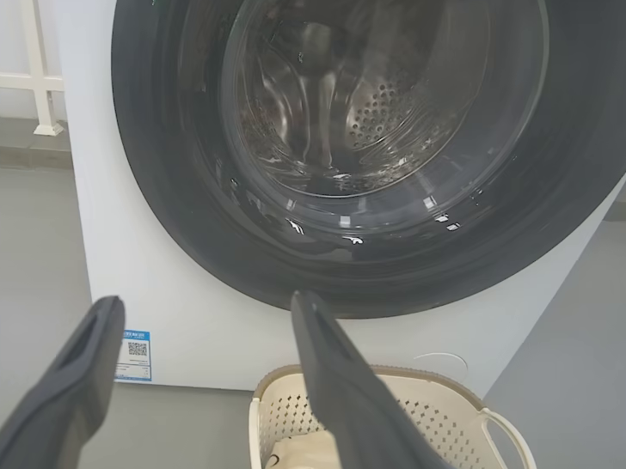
Depth reading at the spot at pixel (127, 265)? In centimetres, please. Answer: 45.4 cm
Which would the camera see as farther away: the spot at pixel (242, 18) or the spot at pixel (434, 299)? Answer: the spot at pixel (434, 299)
Report the point-to-point distance between the spot at pixel (127, 265) and the spot at pixel (434, 299). In centimetres, please. Answer: 33.7 cm
how far away is the spot at pixel (552, 57) from the camera in this shot
In centimetres, please. Answer: 39.8 cm
At what distance from the camera does the spot at pixel (468, 220) appear? In centimetres, please. Answer: 47.1 cm
Give me the direct distance from the spot at pixel (242, 18) to the spot at pixel (468, 220). In centimetres, please. Answer: 29.4 cm
